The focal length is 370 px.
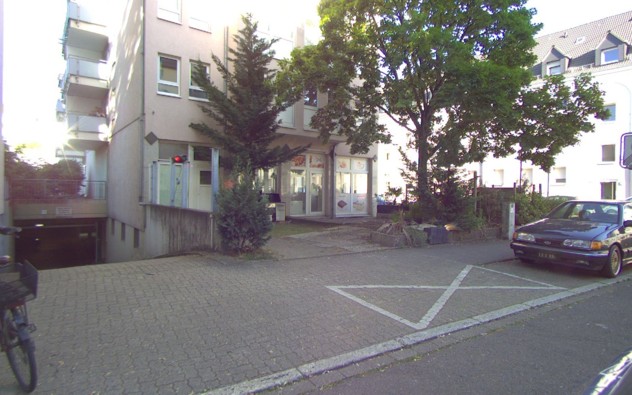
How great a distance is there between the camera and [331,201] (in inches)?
730

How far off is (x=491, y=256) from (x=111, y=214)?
18.0 metres

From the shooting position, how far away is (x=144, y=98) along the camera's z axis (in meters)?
13.2

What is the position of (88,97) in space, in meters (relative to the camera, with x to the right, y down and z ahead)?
(-13.21, -5.57, 21.35)

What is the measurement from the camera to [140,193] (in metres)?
13.3

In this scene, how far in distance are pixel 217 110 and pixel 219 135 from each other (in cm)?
80

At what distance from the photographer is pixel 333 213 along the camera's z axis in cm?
1853

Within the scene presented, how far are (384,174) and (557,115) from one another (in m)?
35.1

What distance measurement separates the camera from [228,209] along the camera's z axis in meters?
7.58

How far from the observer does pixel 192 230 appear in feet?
30.3

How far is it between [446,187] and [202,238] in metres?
6.85

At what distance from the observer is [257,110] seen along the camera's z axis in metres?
12.3

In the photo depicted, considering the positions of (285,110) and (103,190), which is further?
(103,190)

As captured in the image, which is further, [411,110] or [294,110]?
[294,110]

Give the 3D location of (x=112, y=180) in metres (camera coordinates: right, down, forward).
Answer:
(-10.41, -0.84, 18.84)

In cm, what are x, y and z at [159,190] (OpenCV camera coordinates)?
(-584, -26, 1379)

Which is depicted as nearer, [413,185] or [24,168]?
[413,185]

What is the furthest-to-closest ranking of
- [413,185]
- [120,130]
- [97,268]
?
[97,268] > [120,130] > [413,185]

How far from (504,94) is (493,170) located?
2620cm

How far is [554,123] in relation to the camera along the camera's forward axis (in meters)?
11.5

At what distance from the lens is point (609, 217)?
7566 millimetres

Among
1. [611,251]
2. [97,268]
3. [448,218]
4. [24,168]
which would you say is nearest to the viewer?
[611,251]

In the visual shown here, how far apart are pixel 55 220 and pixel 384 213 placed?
18.1 m
